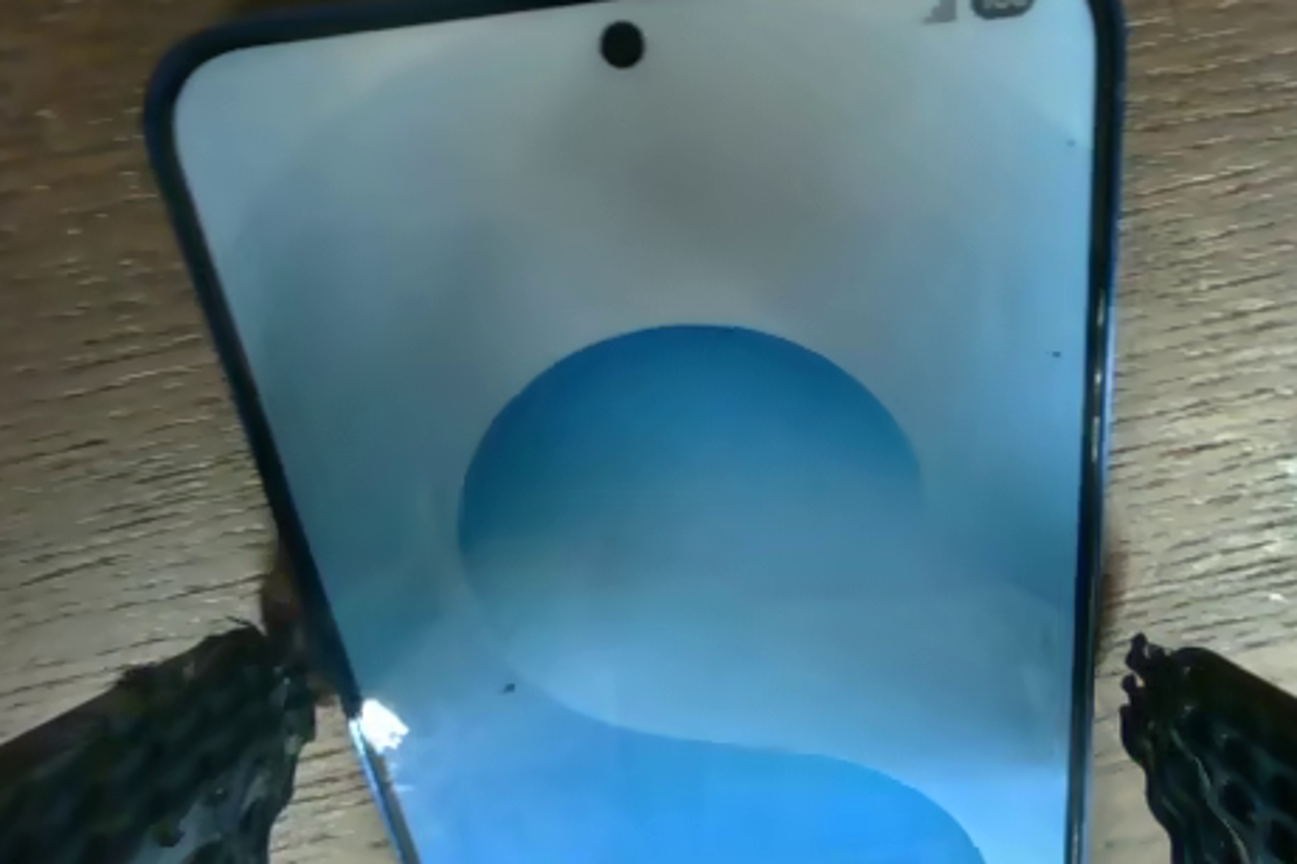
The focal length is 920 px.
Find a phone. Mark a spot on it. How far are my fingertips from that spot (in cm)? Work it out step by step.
Where the fingertips would meet: at (726, 688), depth: about 9.5 cm
Phone: at (651, 232), depth: about 7.5 cm
Ahead = object depth - fingertip depth = 7.5 - 9.5 = -2.0 cm
Right of the fingertips: about -0.6 cm
Down from the fingertips: about -4.5 cm
Straight-line distance = sqrt(ahead^2 + right^2 + down^2) = sqrt((-2.0)^2 + (-0.6)^2 + (-4.5)^2) = 5.0 cm
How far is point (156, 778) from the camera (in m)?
0.076
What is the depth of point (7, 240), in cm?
8.2
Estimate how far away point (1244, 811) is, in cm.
8.3
